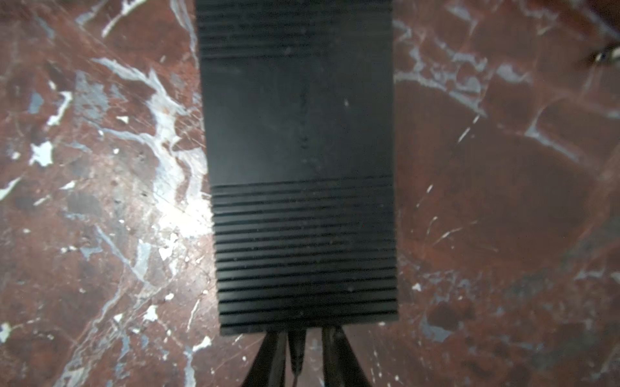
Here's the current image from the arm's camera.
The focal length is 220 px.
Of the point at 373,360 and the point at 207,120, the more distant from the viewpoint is the point at 373,360.
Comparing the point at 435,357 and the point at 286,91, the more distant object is the point at 435,357.
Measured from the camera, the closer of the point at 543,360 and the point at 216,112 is the point at 216,112.
